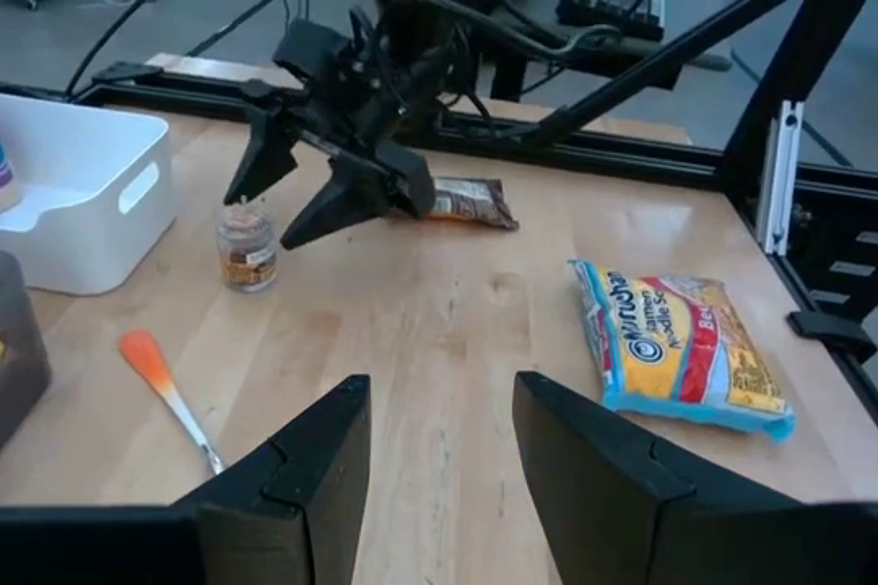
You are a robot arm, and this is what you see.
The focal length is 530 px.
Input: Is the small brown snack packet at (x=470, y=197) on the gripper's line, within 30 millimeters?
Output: no
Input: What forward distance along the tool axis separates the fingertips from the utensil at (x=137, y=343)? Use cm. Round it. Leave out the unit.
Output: 22
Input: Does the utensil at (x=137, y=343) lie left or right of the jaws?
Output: left
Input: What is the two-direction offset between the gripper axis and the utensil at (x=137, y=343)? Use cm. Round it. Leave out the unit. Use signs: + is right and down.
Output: (-18, 9)
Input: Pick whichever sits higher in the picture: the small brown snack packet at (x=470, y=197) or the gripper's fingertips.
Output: the small brown snack packet at (x=470, y=197)
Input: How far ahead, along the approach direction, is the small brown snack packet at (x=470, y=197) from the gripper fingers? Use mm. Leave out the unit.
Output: 399
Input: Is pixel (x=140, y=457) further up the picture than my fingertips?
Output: no
